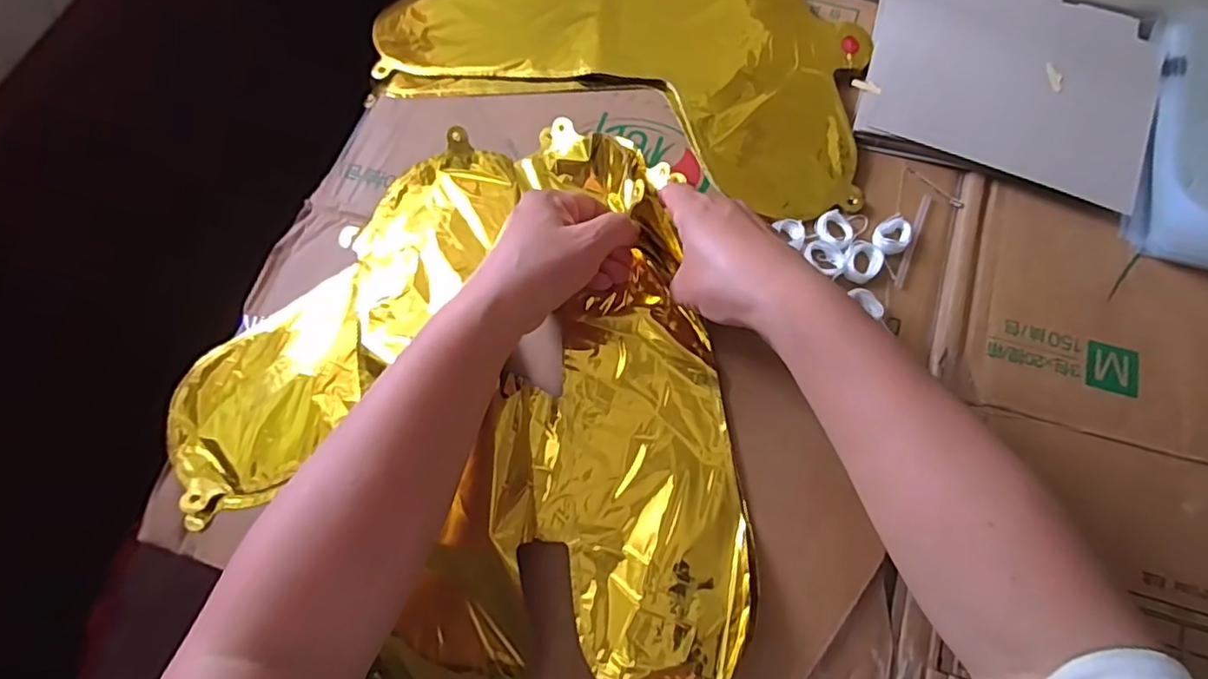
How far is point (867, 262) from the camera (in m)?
0.418
